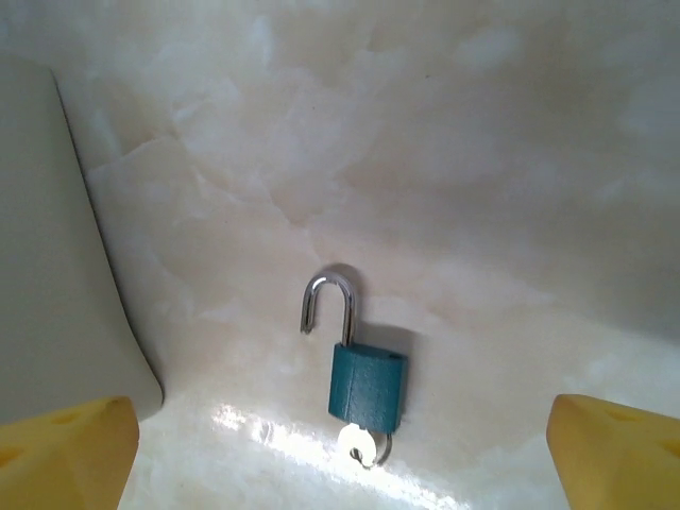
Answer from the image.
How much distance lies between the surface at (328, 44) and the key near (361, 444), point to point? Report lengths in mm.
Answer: About 137 millimeters
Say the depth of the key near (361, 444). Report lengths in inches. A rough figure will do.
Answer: About 6 inches
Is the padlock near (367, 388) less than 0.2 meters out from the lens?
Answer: Yes
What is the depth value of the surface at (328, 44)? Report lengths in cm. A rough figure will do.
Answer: About 14 centimeters
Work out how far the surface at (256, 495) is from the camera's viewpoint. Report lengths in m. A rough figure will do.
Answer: About 0.17 meters
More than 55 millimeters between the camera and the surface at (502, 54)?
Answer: Yes
